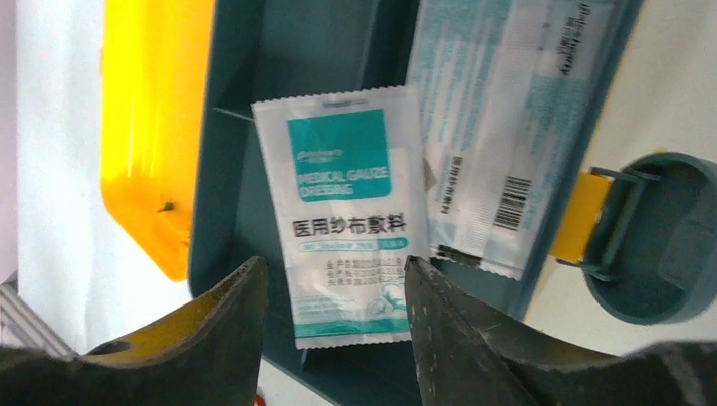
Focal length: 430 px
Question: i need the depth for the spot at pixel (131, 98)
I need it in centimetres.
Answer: 31.8

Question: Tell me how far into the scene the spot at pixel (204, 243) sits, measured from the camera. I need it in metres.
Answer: 0.219

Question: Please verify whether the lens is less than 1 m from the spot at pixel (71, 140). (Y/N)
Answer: Y

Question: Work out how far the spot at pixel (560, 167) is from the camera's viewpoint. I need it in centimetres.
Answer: 14.4

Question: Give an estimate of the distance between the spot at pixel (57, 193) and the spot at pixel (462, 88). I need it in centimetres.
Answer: 56.8

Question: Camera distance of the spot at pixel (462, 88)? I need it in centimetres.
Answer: 15.3

